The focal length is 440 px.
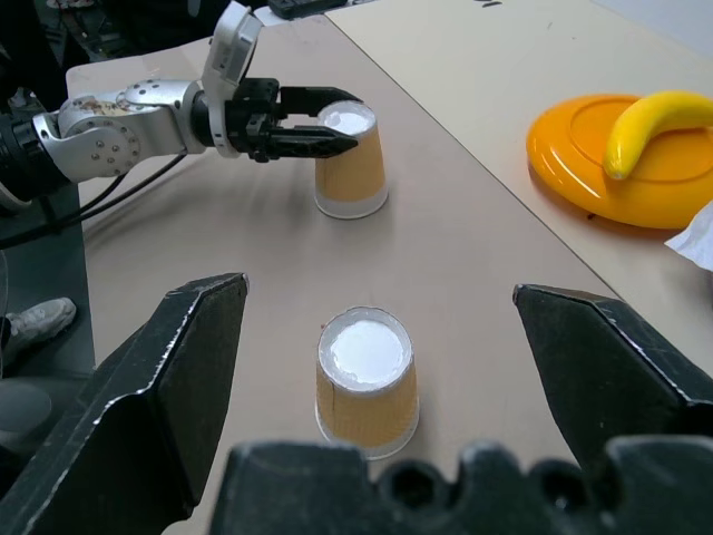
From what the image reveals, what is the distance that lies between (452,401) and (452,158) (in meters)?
0.275

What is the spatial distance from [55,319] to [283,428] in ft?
3.725

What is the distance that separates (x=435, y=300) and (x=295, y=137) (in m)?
0.172

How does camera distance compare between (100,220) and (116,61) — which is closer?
(100,220)

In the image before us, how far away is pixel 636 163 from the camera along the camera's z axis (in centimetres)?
37.9

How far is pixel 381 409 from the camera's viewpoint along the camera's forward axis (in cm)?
23.8

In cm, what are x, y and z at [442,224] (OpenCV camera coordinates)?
(8.5, -4.0, 41.1)

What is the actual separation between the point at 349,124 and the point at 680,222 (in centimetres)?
28.9

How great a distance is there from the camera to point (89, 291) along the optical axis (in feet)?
1.220

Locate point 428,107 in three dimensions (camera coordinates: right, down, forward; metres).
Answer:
(0.096, -0.198, 0.545)

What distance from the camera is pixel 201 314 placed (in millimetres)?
73

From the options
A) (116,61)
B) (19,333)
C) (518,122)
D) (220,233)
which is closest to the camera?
(220,233)

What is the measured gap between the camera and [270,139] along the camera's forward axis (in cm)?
35.0

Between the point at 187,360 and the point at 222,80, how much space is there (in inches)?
12.58

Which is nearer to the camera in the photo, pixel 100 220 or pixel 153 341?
pixel 153 341

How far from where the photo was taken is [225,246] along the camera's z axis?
0.402 meters

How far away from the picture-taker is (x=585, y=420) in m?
0.076

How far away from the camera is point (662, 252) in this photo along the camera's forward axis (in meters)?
0.377

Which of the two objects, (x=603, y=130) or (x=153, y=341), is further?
(x=603, y=130)

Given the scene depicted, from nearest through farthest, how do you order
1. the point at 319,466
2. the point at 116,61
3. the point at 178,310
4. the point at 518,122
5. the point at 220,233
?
1. the point at 319,466
2. the point at 178,310
3. the point at 220,233
4. the point at 518,122
5. the point at 116,61

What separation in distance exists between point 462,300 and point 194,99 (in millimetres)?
275

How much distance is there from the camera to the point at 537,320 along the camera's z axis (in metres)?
0.093

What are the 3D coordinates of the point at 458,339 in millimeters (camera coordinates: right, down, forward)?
(81, 54, 333)
